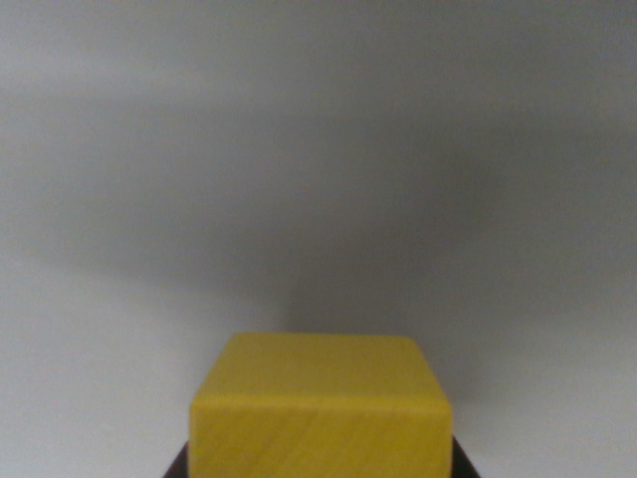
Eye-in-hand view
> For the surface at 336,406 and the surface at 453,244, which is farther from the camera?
surface at 453,244
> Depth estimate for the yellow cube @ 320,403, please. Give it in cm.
10
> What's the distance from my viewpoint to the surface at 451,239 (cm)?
15
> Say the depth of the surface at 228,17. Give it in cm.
15
